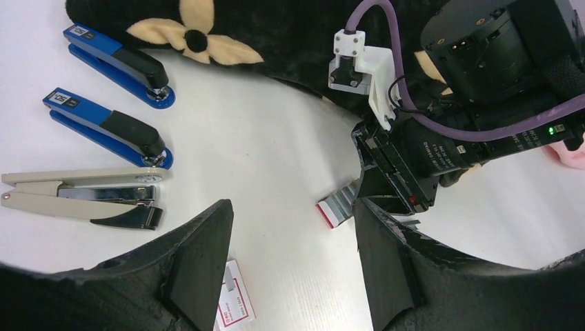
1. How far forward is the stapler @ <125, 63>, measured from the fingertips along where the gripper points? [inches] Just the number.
9.4
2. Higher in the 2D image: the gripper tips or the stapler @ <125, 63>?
the stapler @ <125, 63>
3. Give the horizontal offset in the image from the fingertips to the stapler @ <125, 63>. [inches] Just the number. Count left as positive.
7.9
